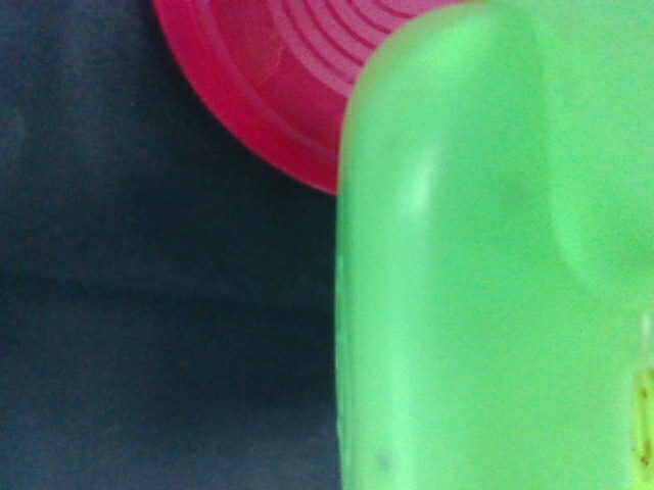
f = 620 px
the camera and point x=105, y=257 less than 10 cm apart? Nope
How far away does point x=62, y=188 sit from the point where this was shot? 22.9 cm
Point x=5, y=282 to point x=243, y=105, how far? 10.9 cm
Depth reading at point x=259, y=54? 22.4 cm
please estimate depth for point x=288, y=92 22.5 cm
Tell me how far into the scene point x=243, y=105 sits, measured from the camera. 21.9 cm
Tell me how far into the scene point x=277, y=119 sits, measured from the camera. 22.4 cm
